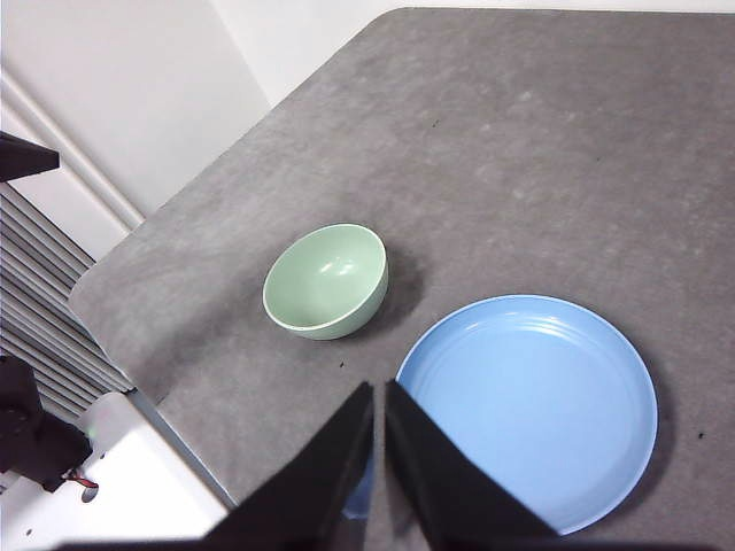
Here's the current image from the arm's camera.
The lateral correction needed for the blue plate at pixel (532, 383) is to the right.
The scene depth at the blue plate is 42.4 centimeters.
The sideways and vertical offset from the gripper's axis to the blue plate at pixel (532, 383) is 12.7 centimeters right and 16.5 centimeters down.
